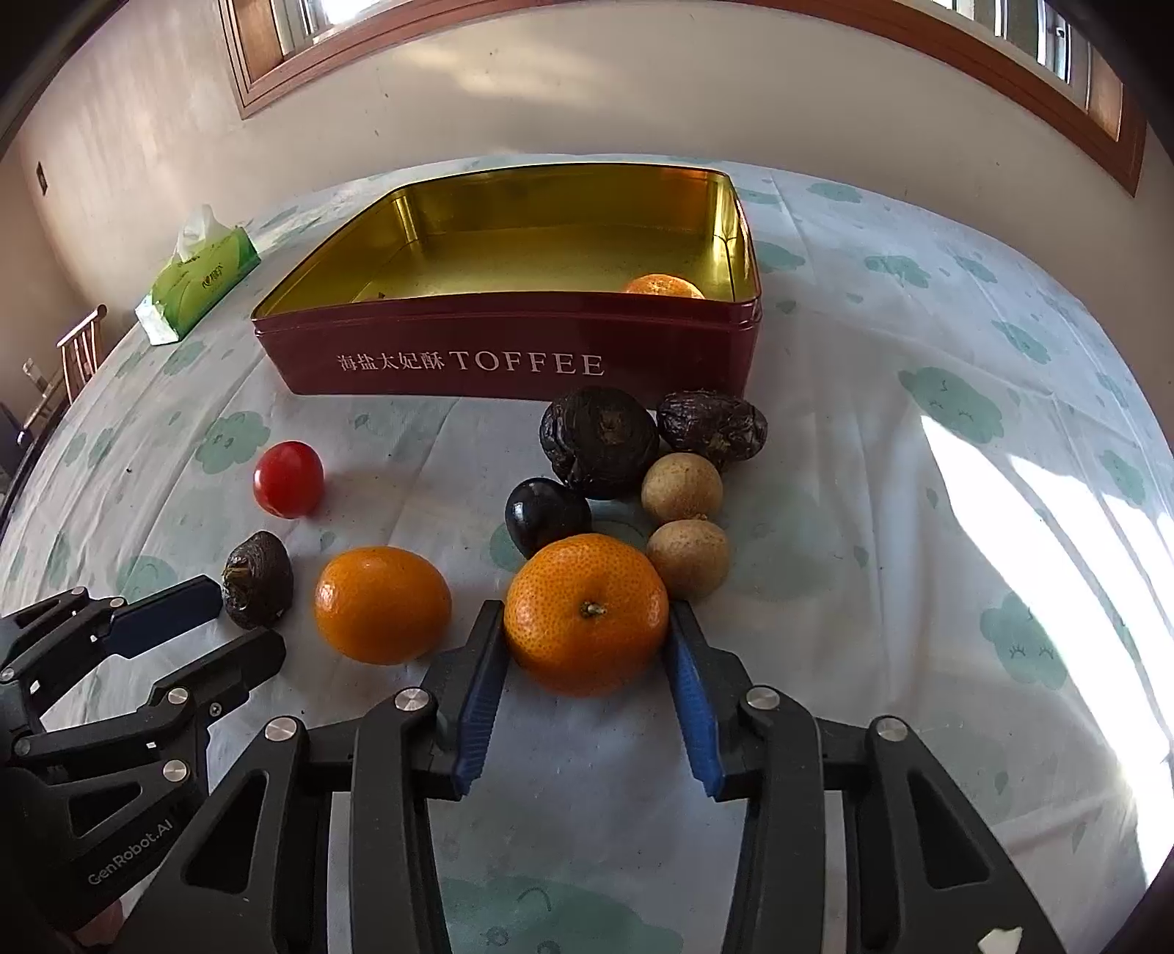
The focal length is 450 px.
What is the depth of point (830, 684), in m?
0.110
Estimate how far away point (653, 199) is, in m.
0.247
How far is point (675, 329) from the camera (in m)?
0.139
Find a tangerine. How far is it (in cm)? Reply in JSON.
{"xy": [654, 282], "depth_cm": 17.1}
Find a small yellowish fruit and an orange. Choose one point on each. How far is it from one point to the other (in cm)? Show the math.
Small yellowish fruit: at (687, 551), depth: about 11.7 cm
Orange: at (588, 601), depth: about 10.0 cm
Difference in the image plane: about 2.8 cm
Depth difference = 11.7 - 10.0 = 1.7 cm
Total distance = sqrt(difference in the image plane^2 + depth difference^2) = sqrt(2.8^2 + 1.7^2) = 3.3 cm
